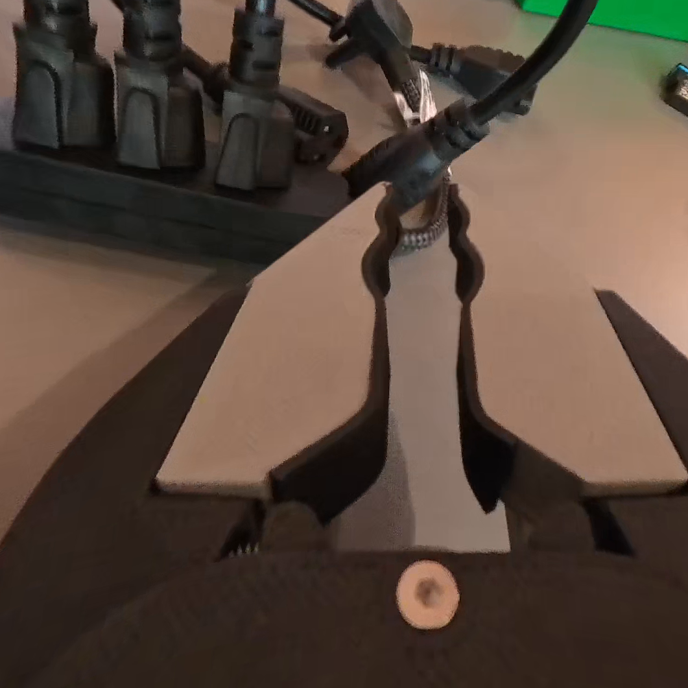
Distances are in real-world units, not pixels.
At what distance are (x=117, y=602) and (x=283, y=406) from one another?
27 millimetres

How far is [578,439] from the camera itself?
0.225ft

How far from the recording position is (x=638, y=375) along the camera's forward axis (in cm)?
7.4

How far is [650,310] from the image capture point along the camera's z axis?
23.5 centimetres

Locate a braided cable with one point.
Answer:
(419,234)

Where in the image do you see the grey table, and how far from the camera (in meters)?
[644, 254], 0.250 meters

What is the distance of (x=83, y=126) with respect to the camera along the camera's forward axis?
16.1cm

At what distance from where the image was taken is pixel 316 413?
0.08 meters

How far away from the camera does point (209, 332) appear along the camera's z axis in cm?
9.0

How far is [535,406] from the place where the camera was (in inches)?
2.87

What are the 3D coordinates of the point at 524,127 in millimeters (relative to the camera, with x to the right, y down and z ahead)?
(104, -125, 271)

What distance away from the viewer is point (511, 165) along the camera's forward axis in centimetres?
25.5

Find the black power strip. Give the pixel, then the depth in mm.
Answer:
(139, 200), 168 mm

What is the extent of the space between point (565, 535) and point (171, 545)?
4.3 cm

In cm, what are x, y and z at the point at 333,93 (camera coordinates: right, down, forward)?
(-0.5, -12.8, 24.7)

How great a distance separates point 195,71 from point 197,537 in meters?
0.19

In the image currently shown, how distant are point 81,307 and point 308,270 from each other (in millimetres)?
112
